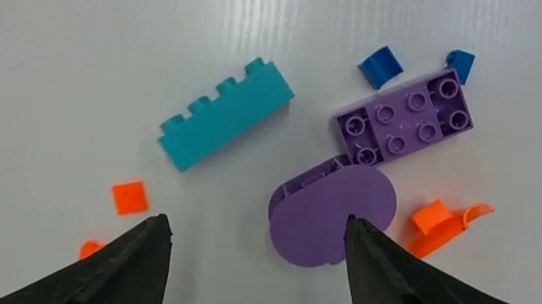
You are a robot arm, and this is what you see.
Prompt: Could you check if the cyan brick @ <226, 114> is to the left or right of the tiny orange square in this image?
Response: Right.

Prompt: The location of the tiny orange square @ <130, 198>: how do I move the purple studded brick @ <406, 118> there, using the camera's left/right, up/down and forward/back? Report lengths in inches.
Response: Left 5.5 inches, down 1.6 inches and forward 0.8 inches.

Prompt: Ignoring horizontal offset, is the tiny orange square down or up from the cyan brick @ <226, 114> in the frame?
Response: Down.

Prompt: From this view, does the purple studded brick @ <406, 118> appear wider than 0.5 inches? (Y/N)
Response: Y.

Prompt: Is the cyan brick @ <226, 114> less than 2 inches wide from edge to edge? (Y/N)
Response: Y.

